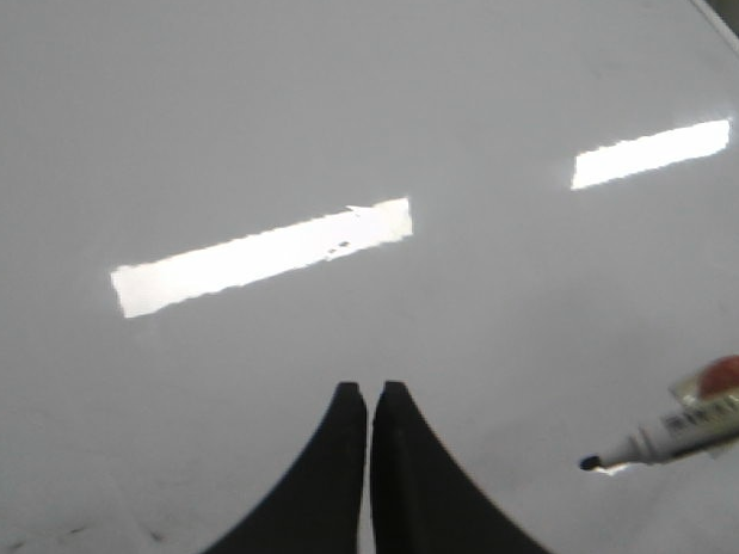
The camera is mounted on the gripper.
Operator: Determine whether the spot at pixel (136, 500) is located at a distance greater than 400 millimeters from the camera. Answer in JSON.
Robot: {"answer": false}
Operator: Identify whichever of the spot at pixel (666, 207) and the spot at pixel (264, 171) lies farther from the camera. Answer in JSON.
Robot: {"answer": "spot at pixel (666, 207)"}
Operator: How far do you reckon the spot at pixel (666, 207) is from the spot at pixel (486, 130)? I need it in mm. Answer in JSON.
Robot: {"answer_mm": 145}
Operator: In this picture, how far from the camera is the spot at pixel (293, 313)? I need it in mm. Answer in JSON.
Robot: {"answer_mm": 310}
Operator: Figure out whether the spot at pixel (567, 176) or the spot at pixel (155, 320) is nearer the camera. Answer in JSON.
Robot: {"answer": "spot at pixel (155, 320)"}
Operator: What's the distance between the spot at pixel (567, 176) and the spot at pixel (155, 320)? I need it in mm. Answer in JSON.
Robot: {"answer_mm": 290}
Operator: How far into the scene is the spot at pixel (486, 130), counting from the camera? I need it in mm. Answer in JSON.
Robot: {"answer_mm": 411}
